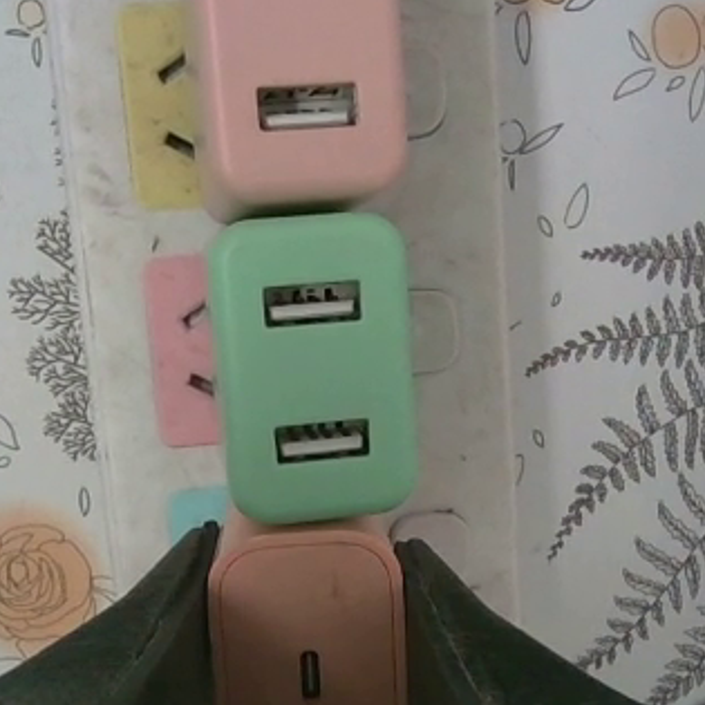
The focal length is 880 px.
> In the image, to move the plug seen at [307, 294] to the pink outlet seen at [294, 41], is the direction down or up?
up
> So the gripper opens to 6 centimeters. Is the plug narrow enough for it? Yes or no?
yes
